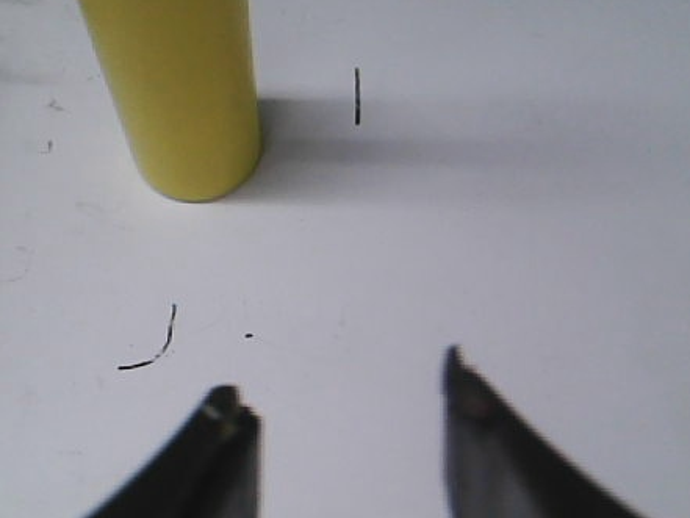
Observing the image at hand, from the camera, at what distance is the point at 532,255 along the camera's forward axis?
366 millimetres

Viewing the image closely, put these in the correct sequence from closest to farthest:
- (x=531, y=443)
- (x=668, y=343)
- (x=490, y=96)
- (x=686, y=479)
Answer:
(x=531, y=443) → (x=686, y=479) → (x=668, y=343) → (x=490, y=96)

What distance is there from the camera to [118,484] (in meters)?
0.310

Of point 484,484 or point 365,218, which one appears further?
point 365,218

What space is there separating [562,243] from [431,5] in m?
0.163

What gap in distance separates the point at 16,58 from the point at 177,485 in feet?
1.246

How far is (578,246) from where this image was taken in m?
0.370

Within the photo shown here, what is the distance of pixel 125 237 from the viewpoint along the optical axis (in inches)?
14.18

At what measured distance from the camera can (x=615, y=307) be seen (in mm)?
355

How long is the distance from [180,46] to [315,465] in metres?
0.172

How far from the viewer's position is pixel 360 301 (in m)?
0.351

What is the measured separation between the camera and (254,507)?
0.118m

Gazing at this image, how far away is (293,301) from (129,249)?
0.265 feet

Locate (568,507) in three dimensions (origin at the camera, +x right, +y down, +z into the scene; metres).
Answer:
(0.022, 0.025, 0.078)

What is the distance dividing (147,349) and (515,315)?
0.164 m

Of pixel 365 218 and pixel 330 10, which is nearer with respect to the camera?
pixel 365 218

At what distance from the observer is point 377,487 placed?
12.35 inches

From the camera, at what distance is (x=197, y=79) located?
11.54 inches

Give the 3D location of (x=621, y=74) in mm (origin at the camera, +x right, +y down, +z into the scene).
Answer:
(151, -101, 421)

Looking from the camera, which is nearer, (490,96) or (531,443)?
(531,443)

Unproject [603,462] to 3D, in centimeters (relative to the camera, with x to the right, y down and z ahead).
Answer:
(10.5, 8.3, 32.2)

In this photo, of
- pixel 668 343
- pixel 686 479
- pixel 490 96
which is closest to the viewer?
pixel 686 479

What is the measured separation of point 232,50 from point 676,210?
23.0 cm
